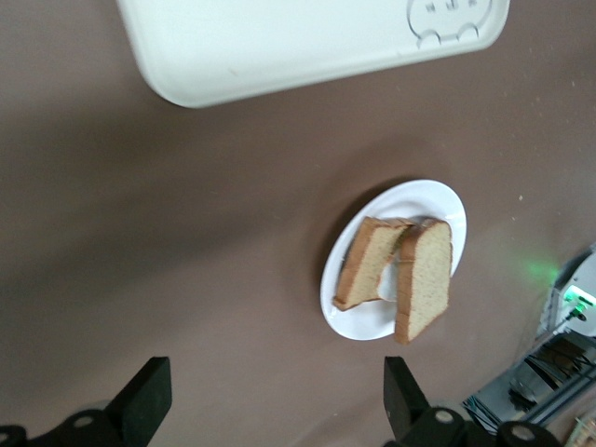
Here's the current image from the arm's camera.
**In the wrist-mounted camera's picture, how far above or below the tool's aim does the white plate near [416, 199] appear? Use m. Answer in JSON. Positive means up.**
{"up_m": 0.072}

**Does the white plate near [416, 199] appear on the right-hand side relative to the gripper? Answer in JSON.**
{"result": true}

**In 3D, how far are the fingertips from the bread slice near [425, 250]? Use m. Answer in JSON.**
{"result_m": 0.294}

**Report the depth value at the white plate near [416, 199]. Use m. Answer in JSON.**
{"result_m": 0.421}

